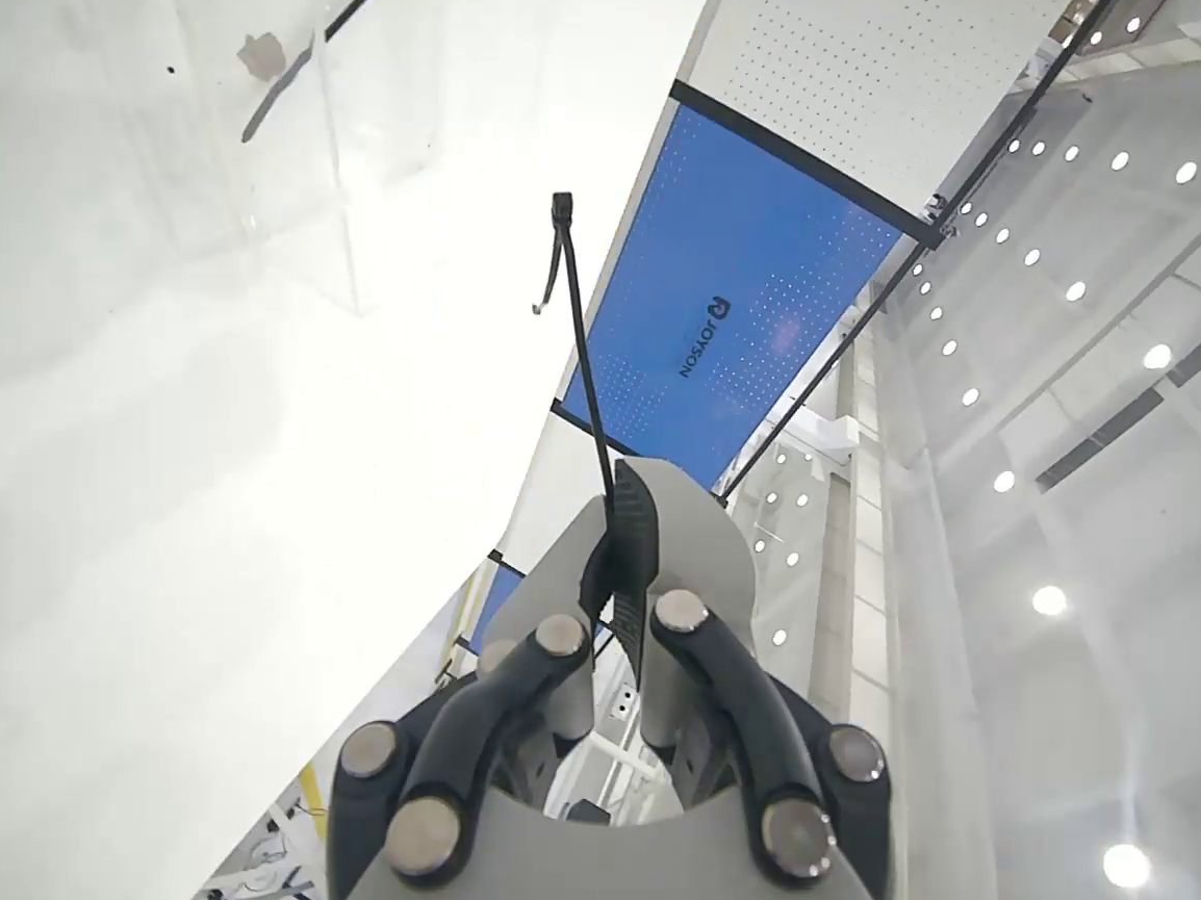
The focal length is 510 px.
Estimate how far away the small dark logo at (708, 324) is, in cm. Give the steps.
Physical size ≈ 32.8 cm
Edge pixels: (679, 373), (725, 299)
Size in the image = √((725 - 679)² + (373 - 299)²) = 87 px
Distance = focal length · physical size / size in the image = 510 · 32.8 / 87 = 192.3 cm
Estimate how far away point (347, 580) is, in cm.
37.7
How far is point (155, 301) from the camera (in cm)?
13.7
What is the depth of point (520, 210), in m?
0.294
